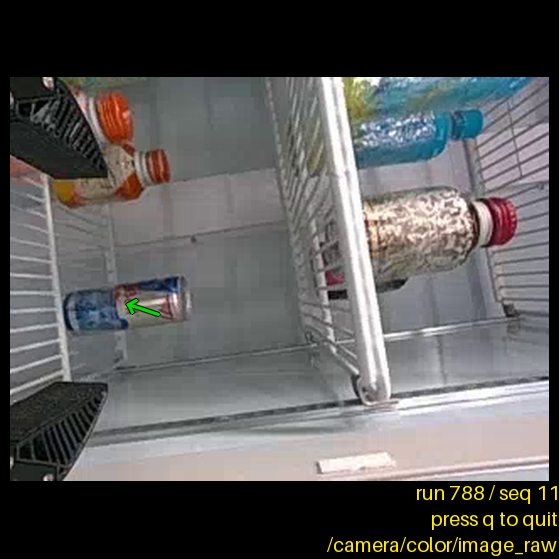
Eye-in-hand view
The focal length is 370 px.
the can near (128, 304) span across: 4.8 centimeters
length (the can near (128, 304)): 13.4 centimeters
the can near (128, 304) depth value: 39.0 centimeters
